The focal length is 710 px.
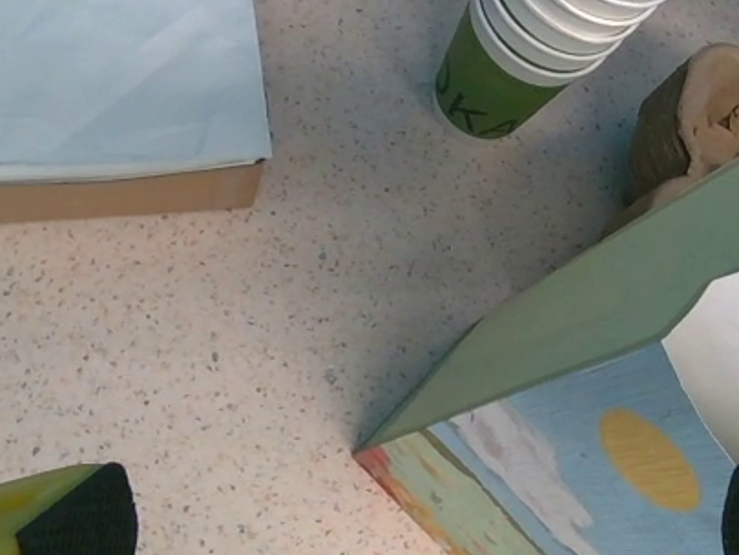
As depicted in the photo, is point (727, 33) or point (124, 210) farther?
point (727, 33)

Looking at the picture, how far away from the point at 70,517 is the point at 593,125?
49.5 cm

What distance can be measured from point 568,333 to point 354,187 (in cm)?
24.6

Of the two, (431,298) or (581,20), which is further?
(431,298)

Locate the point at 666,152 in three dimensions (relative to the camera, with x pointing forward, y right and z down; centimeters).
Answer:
(42.0, 18.2, -7.6)

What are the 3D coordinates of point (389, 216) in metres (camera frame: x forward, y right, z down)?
(0.446, 0.013, -0.039)

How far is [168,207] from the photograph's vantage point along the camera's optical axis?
400 mm

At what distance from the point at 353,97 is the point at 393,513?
0.850 ft

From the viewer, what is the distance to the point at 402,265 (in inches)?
17.27

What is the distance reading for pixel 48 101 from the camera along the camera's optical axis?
353 millimetres

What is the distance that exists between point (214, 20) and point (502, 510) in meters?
0.290

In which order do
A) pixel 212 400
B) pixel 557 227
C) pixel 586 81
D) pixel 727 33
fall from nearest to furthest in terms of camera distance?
pixel 212 400
pixel 557 227
pixel 586 81
pixel 727 33

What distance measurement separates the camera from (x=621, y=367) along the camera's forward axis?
165mm

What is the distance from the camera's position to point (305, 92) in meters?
0.458

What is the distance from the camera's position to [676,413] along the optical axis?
156mm

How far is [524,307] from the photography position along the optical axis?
12.82 inches

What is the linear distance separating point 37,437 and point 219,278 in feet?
0.392

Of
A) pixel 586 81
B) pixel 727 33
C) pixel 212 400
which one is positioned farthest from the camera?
pixel 727 33

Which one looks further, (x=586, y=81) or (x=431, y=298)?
(x=586, y=81)

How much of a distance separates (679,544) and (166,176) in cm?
28.1

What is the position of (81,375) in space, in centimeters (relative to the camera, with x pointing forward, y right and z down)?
(37.5, -14.6, 4.9)

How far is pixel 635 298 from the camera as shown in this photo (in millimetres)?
199

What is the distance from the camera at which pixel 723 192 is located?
0.722ft
